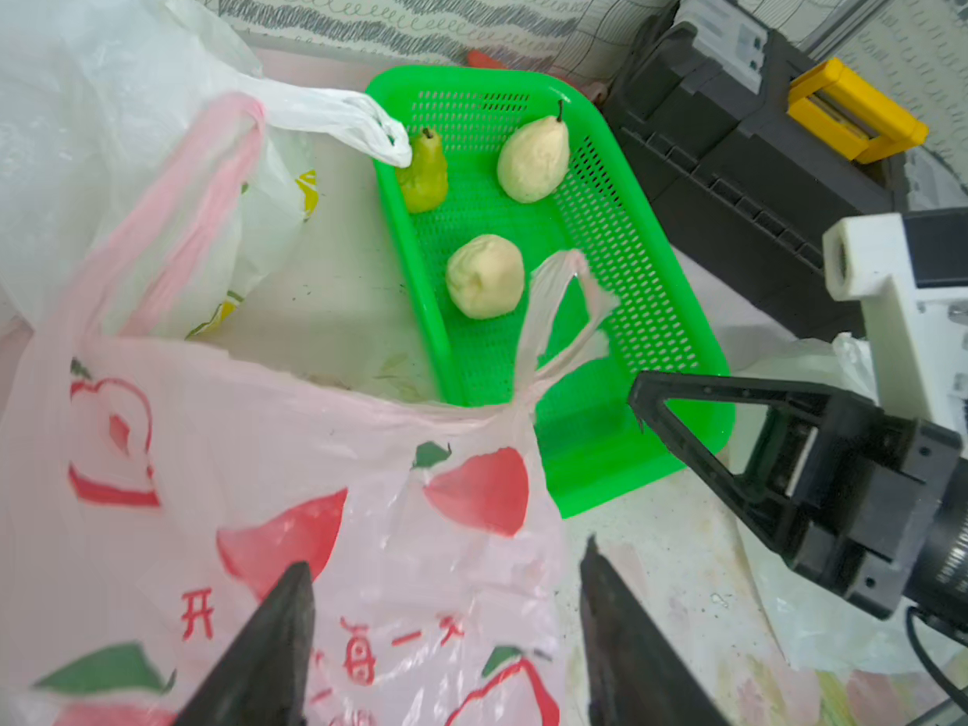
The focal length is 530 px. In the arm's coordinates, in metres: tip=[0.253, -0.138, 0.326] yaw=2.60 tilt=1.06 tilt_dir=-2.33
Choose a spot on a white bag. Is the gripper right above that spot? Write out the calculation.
White bag: pixel (71, 61)
Going straight down, the gripper lands at: (279, 622)
Gap right in the image ≈ -0.152 m
Gap up in the image ≈ 0.217 m
Image right, in the arm's axes = (cos(yaw), sin(yaw)) = (cos(2.60), sin(2.60)) = (-0.857, 0.516)
Image up, in the arm's axes = (-sin(yaw), cos(yaw)) = (-0.516, -0.857)
Move = gap right * image right + gap up * image up = -0.152 * (-0.857, 0.516) + 0.217 * (-0.516, -0.857) = (0.018, -0.264) m
Goal = tip + move = (0.253, -0.138) + (0.018, -0.264) = (0.271, -0.402) m
Distance to move = sqrt(0.018^2 + (-0.264)^2) = 0.265 m
Lined up (within 0.02 m)? 0.265 >= 0.02, so no
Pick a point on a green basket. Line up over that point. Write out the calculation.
Green basket: pixel (607, 467)
Going straight down, the gripper lands at: (279, 622)
Gap right in the image ≈ 0.220 m
Gap up in the image ≈ 0.095 m
Image right, in the arm's axes = (cos(yaw), sin(yaw)) = (cos(2.60), sin(2.60)) = (-0.857, 0.516)
Image up, in the arm's axes = (-sin(yaw), cos(yaw)) = (-0.516, -0.857)
Move = gap right * image right + gap up * image up = 0.220 * (-0.857, 0.516) + 0.095 * (-0.516, -0.857) = (-0.238, 0.032) m
Goal = tip + move = (0.253, -0.138) + (-0.238, 0.032) = (0.015, -0.106) m
Distance to move = sqrt((-0.238)^2 + 0.032^2) = 0.240 m
Already lined up (within 0.02 m)? 0.240 >= 0.02, so no
